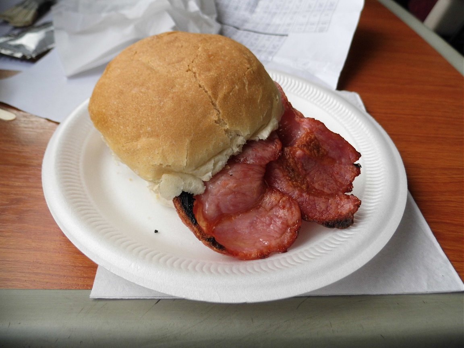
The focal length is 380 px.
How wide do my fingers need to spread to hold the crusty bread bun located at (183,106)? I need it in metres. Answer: 0.089 metres or so.
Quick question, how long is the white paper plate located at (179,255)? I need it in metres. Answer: around 0.177 metres
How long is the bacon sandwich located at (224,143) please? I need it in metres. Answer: Estimated 0.143 metres.
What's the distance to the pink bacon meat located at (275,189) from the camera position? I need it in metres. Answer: Estimated at 0.199 metres.
